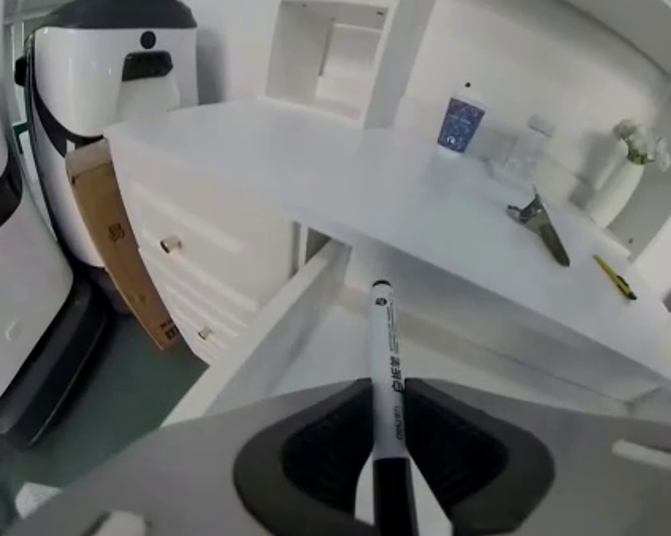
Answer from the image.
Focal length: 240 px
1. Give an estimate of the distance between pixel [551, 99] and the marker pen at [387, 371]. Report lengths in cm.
Just about 75.4 centimetres.
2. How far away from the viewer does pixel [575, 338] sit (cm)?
It's about 12.4 centimetres away.
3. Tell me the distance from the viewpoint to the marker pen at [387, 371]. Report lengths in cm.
Roughly 11.5 centimetres.
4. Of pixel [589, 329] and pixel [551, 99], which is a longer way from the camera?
Pixel [551, 99] lies farther out.
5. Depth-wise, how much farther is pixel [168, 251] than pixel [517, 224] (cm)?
I'd say 5.9 centimetres.
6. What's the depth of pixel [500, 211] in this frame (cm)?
Maybe 26.3 centimetres.
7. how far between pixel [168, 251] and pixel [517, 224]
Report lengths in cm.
My estimate is 46.0 centimetres.
